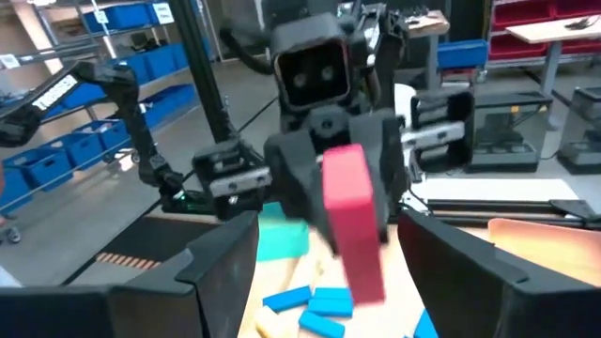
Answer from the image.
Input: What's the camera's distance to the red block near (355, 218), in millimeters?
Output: 102 millimeters
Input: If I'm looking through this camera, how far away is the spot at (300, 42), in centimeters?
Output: 18.2 centimeters
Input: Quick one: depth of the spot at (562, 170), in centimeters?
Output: 207.9 centimeters
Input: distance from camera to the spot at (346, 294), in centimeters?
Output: 53.0 centimeters
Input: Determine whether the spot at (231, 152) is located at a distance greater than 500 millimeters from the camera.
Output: No
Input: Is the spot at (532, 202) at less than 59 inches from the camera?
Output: Yes
